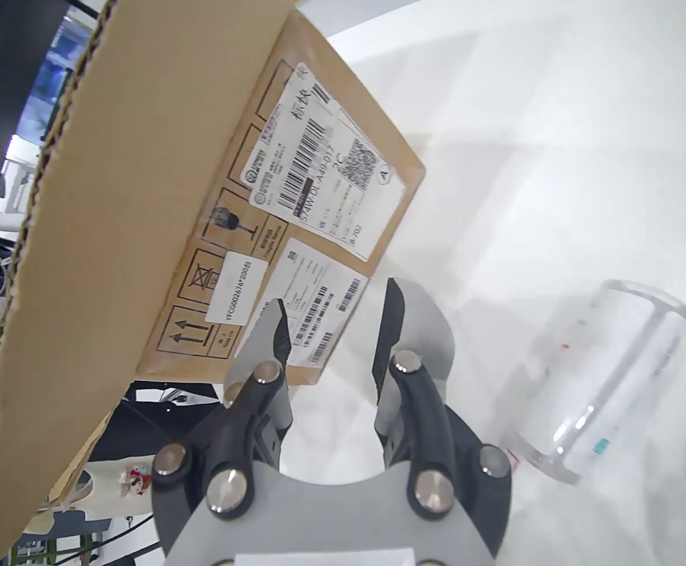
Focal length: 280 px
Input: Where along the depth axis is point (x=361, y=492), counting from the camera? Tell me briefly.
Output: Along the camera's viewing axis, point (x=361, y=492) is 0.058 m out.
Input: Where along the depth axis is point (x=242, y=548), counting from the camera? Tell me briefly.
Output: Along the camera's viewing axis, point (x=242, y=548) is 0.050 m out.
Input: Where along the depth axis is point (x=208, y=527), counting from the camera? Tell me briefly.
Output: Along the camera's viewing axis, point (x=208, y=527) is 0.052 m out.
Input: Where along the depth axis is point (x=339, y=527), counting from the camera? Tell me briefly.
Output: Along the camera's viewing axis, point (x=339, y=527) is 0.053 m out.
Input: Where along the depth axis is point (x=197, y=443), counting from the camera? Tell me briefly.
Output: Along the camera's viewing axis, point (x=197, y=443) is 0.073 m out.
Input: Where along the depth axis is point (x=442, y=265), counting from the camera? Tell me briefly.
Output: Along the camera's viewing axis, point (x=442, y=265) is 0.219 m out.
